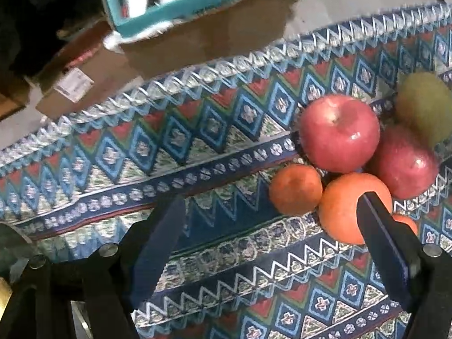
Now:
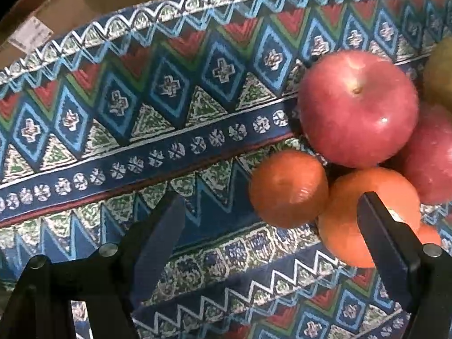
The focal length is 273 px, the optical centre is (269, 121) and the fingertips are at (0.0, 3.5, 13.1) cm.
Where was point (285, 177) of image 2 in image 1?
[292, 184]
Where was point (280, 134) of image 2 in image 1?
[290, 155]
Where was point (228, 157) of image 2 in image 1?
[255, 172]
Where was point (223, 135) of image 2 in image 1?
[251, 157]
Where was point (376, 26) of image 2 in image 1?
[357, 72]
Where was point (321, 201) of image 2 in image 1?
[318, 199]
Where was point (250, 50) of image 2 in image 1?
[266, 99]
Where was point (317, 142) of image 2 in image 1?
[313, 158]
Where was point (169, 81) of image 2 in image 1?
[212, 122]
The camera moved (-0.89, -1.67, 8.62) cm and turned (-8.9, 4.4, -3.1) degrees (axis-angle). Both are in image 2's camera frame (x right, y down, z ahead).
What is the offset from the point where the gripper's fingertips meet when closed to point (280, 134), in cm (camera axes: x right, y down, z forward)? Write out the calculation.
Match in image 1: (290, 155)
Lens distortion: small
With the camera's turn undone = (290, 155) rotated by (8.9, -4.4, 3.1) degrees = (268, 113)
Shift in y = 113 - 134 = -21 px
Pixels from centre = 113 - 121 = -8 px
Depth = (focal length × move down - pixels from centre × move ahead) / shift = (273 × (-1.67) - (-8) × 8.62) / (-21) = (-455.91 - (-68.96)) / (-21) = -386.95 / (-21) = 18.4 cm
Right of the camera = (x - centre x) × depth / focal length = (280 - 269) × 18.4 / 273 = 0.7 cm
Down from the camera = (y - centre y) × depth / focal length = (134 - 121) × 18.4 / 273 = 0.9 cm
Offset = (right, down, depth) - fingertips = (0.7, 0.9, 18.4) - (0.0, 3.5, 13.1) = (0.7, -2.6, 5.3) cm
Would closing now pinch that exact spot? no
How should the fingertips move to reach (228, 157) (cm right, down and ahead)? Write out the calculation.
Match in image 1: (255, 172)
Lens distortion: small
With the camera's turn undone = (255, 172) rotated by (8.9, -4.4, 3.1) degrees = (233, 128)
Shift in y = 128 - 157 = -29 px
Pixels from centre = 128 - 121 = 7 px
Depth = (focal length × move down - pixels from centre × move ahead) / shift = (273 × (-1.67) - 7 × 8.62) / (-29) = (-455.91 - 60.34) / (-29) = -516.25 / (-29) = 17.8 cm
Right of the camera = (x - centre x) × depth / focal length = (228 - 269) × 17.8 / 273 = -2.7 cm
Down from the camera = (y - centre y) × depth / focal length = (157 - 121) × 17.8 / 273 = 2.3 cm
Offset = (right, down, depth) - fingertips = (-2.7, 2.3, 17.8) - (0.0, 3.5, 13.1) = (-2.7, -1.2, 4.7) cm
Would closing now pinch that exact spot? no
